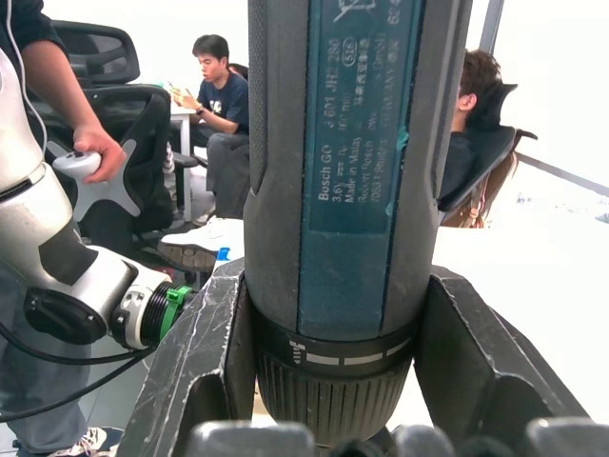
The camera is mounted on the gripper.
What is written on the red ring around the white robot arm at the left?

The bright ring near the end of the white robot arm is green, not red, and no writing can be made out on it.

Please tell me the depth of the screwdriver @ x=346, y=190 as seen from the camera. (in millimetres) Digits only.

60

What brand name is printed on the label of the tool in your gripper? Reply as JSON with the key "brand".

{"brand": "Bosch"}

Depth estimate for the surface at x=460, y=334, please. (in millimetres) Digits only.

64

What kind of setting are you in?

an office or lab workspace

